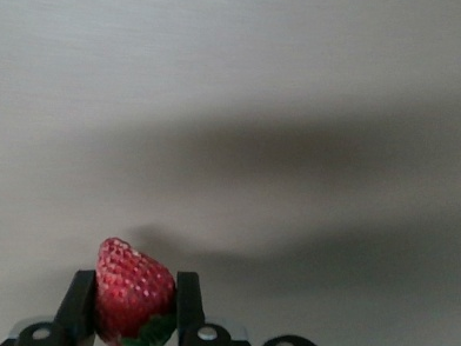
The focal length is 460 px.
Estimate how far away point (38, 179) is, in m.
0.187
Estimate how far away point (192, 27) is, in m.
0.172
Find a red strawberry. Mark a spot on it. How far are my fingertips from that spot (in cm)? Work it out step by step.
Where the fingertips would meet: pixel (134, 298), depth: about 16.4 cm
Red strawberry: pixel (134, 310), depth: about 14.0 cm
Ahead = object depth - fingertip depth = 14.0 - 16.4 = -2.4 cm
Right of the fingertips: about 0.1 cm
Down from the fingertips: about -0.6 cm
Total distance = sqrt(ahead^2 + right^2 + down^2) = sqrt((-2.4)^2 + 0.1^2 + (-0.6)^2) = 2.5 cm
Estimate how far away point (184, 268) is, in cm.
18.5
